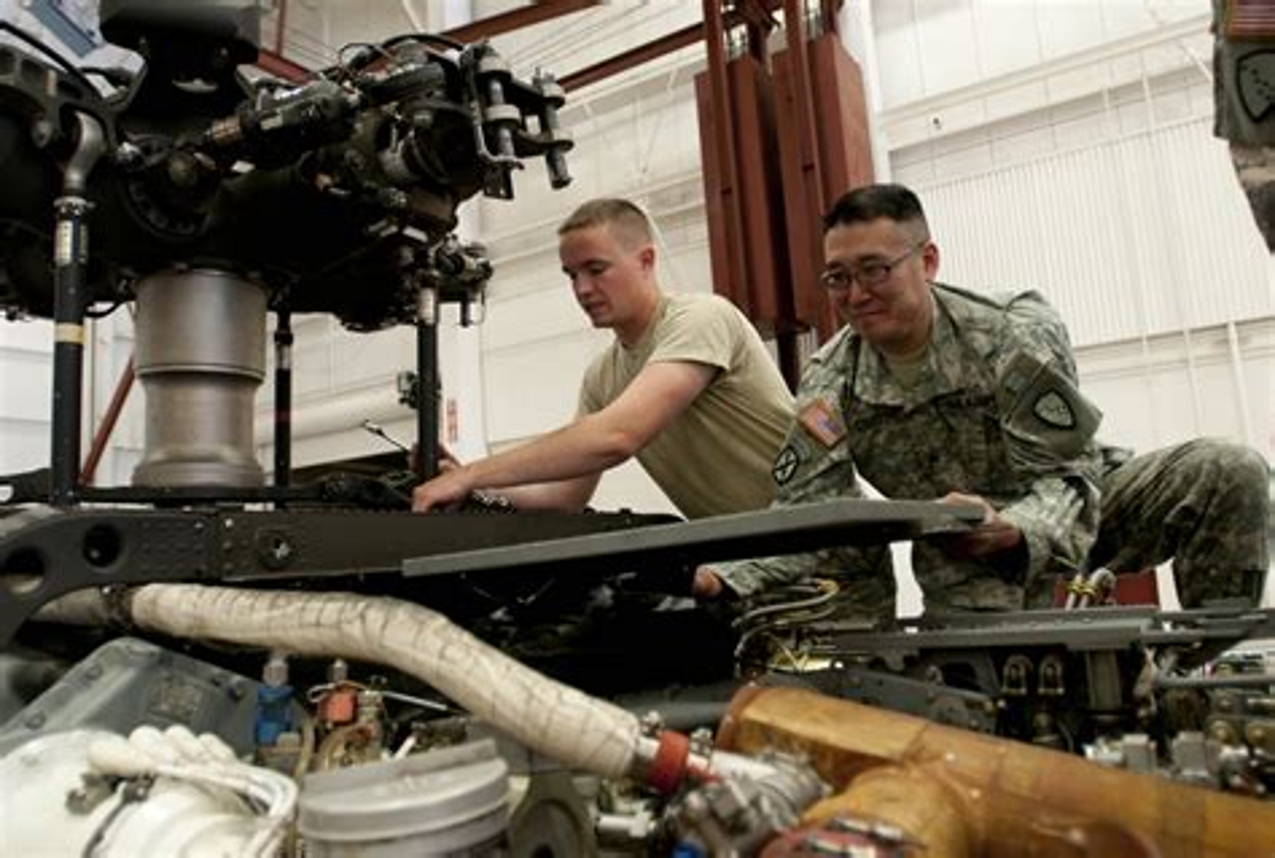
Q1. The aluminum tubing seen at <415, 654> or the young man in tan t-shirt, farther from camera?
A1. The young man in tan t-shirt.

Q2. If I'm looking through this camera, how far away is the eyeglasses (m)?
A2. 2.10 m.

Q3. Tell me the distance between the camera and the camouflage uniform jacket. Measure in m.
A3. 2.17 m.

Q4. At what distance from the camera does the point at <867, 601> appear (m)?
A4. 2.22 m.

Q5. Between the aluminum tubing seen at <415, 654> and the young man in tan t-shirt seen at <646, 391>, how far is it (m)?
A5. 0.94 m.

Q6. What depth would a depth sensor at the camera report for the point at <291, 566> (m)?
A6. 1.69 m.

